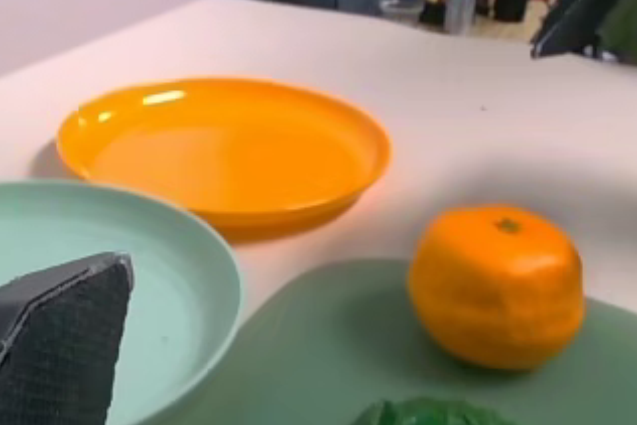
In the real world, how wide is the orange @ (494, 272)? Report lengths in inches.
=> Something like 2.6 in.
